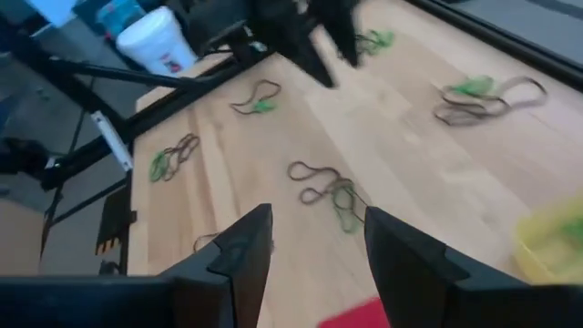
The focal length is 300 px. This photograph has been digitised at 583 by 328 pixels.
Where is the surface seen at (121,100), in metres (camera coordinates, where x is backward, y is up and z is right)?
(-2.717, 0.601, -1.579)

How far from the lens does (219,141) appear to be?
24.08 inches

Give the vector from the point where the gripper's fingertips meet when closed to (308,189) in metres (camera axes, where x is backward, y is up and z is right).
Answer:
(-0.349, -0.018, 0.015)

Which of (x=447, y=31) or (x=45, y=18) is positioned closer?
(x=447, y=31)

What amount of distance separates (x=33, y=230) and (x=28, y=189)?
77.9cm

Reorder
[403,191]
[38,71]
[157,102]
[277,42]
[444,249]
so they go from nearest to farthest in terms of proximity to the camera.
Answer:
[444,249] → [277,42] → [403,191] → [38,71] → [157,102]

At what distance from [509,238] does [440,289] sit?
1.091 ft

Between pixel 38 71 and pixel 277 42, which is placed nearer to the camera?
pixel 277 42

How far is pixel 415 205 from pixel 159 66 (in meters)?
2.38

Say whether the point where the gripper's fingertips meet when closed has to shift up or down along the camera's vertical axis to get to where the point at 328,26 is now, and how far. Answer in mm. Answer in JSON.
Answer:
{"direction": "up", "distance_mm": 124}

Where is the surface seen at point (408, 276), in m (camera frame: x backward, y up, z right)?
(-0.074, -0.028, 0.029)

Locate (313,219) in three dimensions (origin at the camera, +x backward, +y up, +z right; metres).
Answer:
(-0.425, -0.077, 0.031)

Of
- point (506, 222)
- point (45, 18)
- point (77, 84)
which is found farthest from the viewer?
point (45, 18)

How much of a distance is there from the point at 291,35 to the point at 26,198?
3.47m

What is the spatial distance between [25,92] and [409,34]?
519.5 centimetres

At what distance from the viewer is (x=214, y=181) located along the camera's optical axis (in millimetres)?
550

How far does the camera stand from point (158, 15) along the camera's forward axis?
2.15 metres

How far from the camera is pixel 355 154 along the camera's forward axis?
46.0 cm

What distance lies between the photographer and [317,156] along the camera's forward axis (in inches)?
19.18

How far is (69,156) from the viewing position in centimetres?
78.8

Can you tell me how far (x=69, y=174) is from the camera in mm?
782

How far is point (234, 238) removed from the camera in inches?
2.98

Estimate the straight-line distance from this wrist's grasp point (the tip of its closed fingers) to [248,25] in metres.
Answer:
0.13

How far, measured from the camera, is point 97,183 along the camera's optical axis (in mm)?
2384

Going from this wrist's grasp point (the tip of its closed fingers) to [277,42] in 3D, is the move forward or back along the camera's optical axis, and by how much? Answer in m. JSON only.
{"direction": "forward", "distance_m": 0.102}

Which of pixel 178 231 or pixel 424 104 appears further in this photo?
pixel 178 231

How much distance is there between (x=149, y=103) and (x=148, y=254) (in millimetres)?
472
